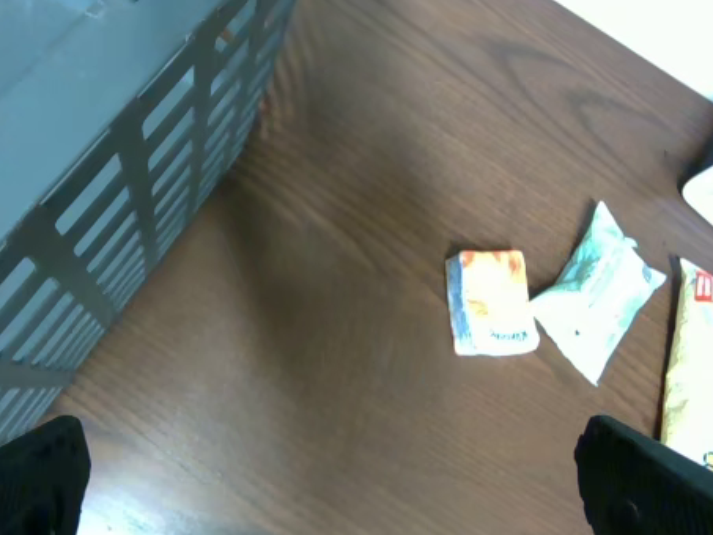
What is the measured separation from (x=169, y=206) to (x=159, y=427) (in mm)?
152

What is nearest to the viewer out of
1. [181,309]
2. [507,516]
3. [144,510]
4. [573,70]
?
[144,510]

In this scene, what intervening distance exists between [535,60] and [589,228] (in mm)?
176

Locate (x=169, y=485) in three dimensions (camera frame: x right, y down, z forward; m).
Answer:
(-0.115, 0.134, 0.307)

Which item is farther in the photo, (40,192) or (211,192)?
(211,192)

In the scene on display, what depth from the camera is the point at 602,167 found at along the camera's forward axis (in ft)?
1.545

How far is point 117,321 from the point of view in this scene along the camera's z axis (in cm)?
32.0

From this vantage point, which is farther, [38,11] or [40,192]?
[38,11]

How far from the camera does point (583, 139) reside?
0.474 metres

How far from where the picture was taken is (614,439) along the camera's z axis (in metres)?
0.084

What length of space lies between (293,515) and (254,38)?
0.911 ft

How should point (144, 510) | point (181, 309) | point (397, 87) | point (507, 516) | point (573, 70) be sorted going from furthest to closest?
point (573, 70), point (397, 87), point (507, 516), point (181, 309), point (144, 510)

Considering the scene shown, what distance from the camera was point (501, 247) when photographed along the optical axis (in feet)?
1.374

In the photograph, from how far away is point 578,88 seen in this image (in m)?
0.490

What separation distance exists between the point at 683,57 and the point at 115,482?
2.007 feet

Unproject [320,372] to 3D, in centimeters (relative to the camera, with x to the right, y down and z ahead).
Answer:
(-2.6, 7.2, 35.2)

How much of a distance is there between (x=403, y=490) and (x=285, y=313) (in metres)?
0.143

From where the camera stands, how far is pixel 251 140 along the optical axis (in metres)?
0.383

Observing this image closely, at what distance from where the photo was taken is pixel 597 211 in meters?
0.431

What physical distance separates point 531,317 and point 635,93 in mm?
283

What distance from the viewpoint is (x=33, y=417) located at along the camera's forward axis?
26.5 centimetres

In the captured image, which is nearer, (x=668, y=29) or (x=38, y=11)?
(x=38, y=11)

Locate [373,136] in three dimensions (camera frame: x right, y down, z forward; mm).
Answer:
(13, -106, 415)
